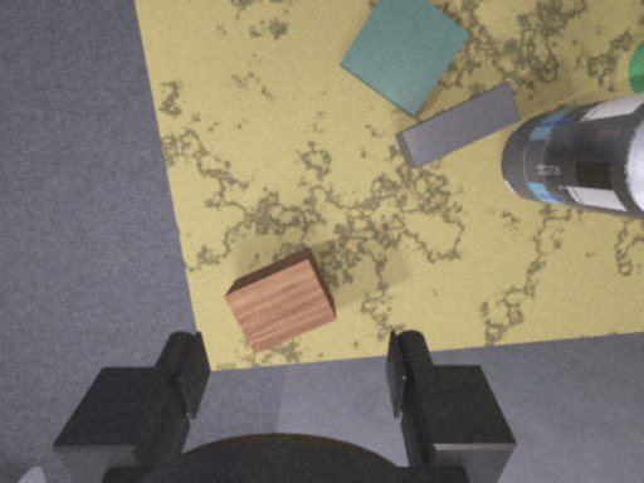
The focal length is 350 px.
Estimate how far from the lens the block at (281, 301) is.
About 256 millimeters
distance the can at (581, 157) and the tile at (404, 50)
About 136 millimeters
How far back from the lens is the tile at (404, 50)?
About 248 millimeters
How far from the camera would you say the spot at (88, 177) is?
About 1178 millimeters
